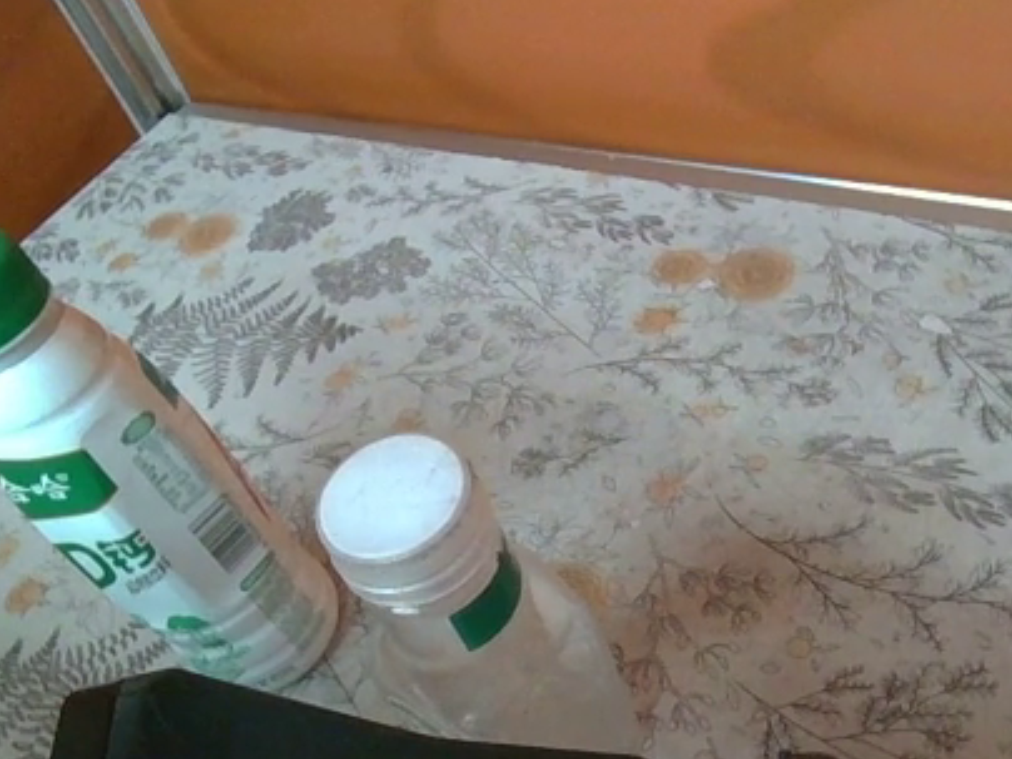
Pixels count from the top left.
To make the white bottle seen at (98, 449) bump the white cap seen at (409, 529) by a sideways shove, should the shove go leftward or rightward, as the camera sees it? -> rightward
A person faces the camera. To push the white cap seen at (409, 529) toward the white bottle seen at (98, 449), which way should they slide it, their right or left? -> right
